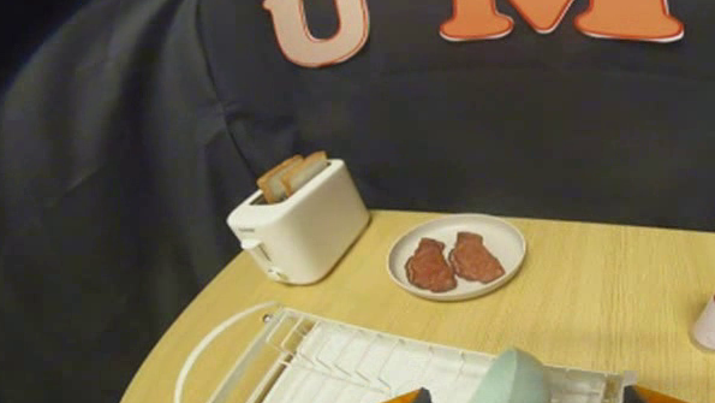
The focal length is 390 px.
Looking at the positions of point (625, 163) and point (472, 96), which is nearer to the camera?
point (625, 163)

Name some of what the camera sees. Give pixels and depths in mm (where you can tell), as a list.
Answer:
- white wire dish rack (302, 377)
- wooden desk (601, 294): 390 mm
- white toaster (297, 221): 554 mm
- round dish (457, 255): 520 mm

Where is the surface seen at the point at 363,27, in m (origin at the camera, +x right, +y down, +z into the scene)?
(-0.018, -0.316, 0.581)

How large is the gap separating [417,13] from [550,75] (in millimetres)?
221

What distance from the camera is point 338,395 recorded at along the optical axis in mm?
394

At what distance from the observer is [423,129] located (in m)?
0.633

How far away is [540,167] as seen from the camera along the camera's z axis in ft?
1.796

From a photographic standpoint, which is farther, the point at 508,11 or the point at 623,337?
the point at 508,11

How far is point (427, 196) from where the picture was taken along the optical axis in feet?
2.338

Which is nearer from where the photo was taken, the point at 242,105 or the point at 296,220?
the point at 296,220

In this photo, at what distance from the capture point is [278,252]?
0.559m

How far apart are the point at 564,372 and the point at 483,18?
1.662ft

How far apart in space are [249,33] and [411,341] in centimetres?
72.6

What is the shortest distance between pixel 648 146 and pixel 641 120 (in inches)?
1.75

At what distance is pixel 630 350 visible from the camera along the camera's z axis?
1.004ft

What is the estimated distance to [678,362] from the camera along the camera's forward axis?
0.265 metres

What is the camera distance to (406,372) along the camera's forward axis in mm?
389

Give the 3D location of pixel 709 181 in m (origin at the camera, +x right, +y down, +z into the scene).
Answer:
(0.472, -0.056, 0.385)
